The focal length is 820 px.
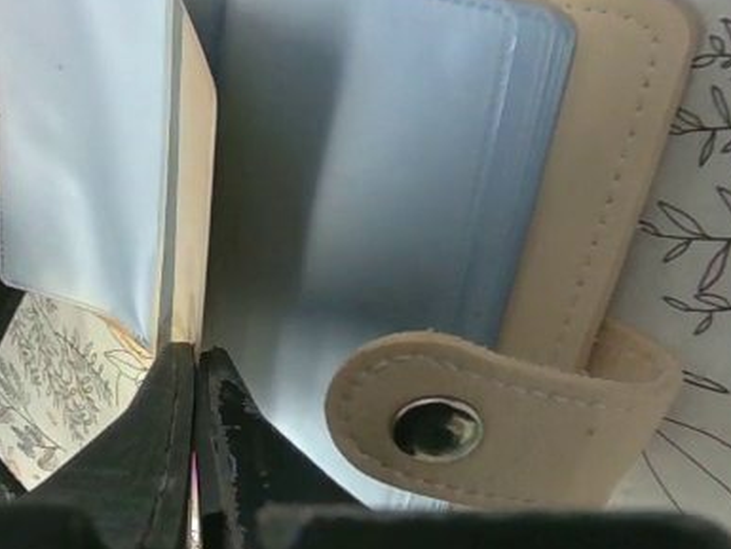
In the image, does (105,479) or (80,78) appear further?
(80,78)

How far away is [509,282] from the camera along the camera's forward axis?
0.402 feet

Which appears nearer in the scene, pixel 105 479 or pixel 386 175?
pixel 105 479

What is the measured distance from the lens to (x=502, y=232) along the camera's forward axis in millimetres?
120

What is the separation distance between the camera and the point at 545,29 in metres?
0.11

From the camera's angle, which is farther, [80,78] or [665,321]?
[80,78]

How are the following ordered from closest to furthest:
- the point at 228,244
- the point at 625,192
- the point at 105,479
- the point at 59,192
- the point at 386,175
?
the point at 105,479 < the point at 625,192 < the point at 386,175 < the point at 228,244 < the point at 59,192

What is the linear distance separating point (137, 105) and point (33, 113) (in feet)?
0.10

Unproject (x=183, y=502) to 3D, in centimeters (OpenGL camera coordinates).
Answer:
(-1.8, -2.2, -7.9)

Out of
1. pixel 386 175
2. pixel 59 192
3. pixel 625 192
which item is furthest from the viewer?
pixel 59 192

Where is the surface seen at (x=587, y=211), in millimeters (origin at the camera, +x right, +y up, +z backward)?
(28, 8, -113)

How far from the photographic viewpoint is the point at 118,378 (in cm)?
21.9

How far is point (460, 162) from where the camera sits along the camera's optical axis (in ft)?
0.40

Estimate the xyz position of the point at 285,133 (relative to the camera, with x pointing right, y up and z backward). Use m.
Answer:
(-0.014, 0.024, -0.143)

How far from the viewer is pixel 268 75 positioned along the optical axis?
0.14 meters

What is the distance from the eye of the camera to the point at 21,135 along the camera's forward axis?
0.583 feet

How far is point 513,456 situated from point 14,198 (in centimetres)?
13.9

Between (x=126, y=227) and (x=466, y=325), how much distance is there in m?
0.09

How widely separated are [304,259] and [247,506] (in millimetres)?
74

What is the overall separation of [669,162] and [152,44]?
95 mm

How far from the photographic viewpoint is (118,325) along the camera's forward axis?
199 mm

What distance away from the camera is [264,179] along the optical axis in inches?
5.88

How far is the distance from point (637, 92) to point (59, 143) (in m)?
0.12
